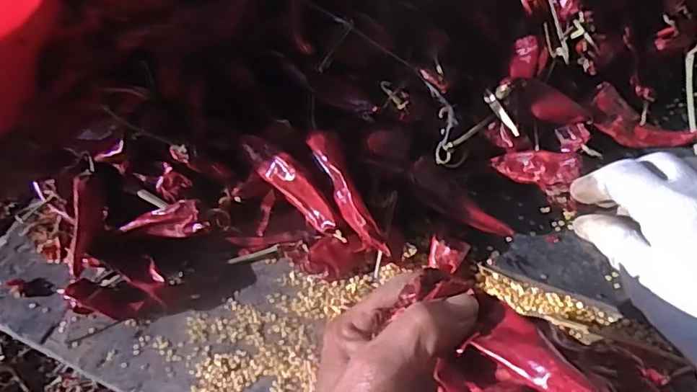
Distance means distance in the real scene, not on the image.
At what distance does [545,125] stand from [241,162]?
0.244 m

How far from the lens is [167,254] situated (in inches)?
17.37

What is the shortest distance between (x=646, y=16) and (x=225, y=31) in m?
0.359

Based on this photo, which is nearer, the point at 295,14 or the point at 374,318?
the point at 374,318

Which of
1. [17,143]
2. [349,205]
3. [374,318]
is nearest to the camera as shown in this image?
[374,318]

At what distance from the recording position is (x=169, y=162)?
0.417 meters

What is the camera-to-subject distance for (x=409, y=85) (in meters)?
0.419

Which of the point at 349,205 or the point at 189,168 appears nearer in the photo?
the point at 349,205

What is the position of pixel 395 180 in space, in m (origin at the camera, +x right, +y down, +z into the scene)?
(0.035, -0.012, 0.398)

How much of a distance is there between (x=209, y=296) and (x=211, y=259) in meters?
0.033

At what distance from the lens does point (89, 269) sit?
427mm

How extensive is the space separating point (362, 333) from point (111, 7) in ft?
1.212

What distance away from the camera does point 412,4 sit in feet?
1.396

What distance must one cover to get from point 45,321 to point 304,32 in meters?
0.296

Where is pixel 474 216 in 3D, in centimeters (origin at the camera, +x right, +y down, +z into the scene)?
(9.3, 1.5, 39.3)

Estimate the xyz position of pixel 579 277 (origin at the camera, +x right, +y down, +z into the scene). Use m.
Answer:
(0.166, 0.058, 0.384)

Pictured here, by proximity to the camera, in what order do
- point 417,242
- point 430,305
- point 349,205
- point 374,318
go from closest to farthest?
point 430,305 → point 374,318 → point 349,205 → point 417,242

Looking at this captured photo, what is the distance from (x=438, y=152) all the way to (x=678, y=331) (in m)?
0.196

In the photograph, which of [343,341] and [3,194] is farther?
[3,194]

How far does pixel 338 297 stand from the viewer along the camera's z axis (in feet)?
1.324

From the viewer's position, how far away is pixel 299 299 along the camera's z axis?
407mm

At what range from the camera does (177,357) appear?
1.266 ft

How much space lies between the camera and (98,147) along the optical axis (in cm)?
41.7
